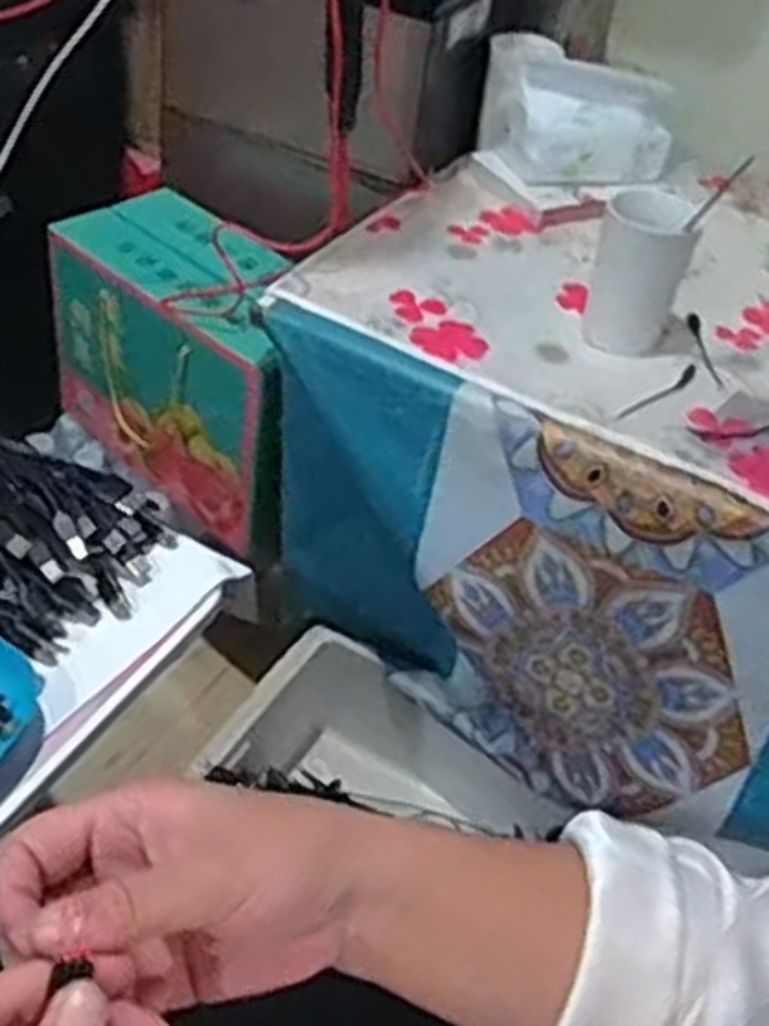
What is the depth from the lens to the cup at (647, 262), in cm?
98.4
